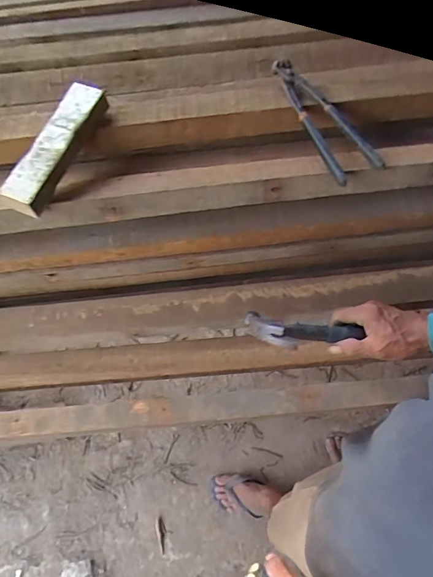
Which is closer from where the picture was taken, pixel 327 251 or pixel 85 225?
pixel 85 225

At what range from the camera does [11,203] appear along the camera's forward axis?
0.534 metres

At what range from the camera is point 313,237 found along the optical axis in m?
0.637

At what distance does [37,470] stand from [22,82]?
1.171 metres

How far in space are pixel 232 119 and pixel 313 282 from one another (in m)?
0.278

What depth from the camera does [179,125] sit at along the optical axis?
0.599 meters

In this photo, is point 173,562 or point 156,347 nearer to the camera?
point 156,347

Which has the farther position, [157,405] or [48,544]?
[48,544]

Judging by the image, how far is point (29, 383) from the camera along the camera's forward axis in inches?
26.88

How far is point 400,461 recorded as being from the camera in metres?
0.346

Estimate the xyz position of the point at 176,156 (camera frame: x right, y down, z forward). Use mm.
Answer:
(-60, -198, 612)

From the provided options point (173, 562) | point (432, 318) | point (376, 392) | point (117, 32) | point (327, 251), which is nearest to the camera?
point (432, 318)

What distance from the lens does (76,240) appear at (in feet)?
1.960

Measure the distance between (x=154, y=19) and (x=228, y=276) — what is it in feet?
2.006

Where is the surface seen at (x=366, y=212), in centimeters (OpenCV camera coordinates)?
(22.5, -11.5, 61.2)

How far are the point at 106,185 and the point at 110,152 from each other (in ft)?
0.218

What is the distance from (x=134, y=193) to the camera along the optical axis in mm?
555

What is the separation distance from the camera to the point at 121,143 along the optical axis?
603 millimetres

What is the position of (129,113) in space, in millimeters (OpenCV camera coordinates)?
(-131, -263, 614)

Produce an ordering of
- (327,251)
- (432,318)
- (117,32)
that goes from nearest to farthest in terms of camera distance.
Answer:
(432,318) < (327,251) < (117,32)

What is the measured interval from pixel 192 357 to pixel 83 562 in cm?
95.5

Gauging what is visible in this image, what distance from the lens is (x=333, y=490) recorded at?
61.9 cm

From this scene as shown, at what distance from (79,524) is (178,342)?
939 millimetres
